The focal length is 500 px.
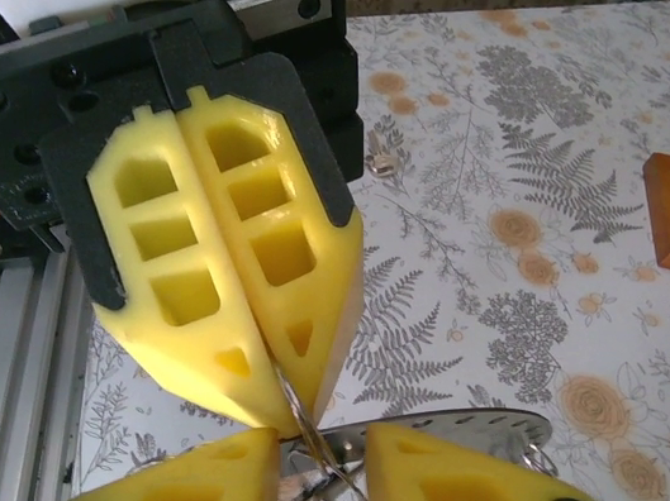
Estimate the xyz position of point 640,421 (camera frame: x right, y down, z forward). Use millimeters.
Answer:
(186, 105, 304)

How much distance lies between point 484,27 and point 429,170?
0.28m

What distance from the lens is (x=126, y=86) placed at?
10.4cm

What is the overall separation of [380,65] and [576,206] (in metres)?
0.26

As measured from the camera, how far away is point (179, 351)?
0.08 m

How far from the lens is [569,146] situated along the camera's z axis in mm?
469

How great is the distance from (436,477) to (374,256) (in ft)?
1.00

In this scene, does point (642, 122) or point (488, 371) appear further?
point (642, 122)

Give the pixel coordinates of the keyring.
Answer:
(312,437)

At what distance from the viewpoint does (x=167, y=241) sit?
94 mm

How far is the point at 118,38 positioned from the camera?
10.0cm

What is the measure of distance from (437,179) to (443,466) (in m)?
0.38

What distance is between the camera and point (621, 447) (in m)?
0.29

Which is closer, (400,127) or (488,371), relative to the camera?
(488,371)

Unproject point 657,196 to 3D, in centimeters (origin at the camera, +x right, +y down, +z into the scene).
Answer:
(26.6, -4.4, 41.5)

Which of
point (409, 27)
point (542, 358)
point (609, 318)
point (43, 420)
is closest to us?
point (43, 420)

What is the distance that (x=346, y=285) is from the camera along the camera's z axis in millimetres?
91

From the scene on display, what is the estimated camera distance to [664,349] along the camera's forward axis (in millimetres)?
336
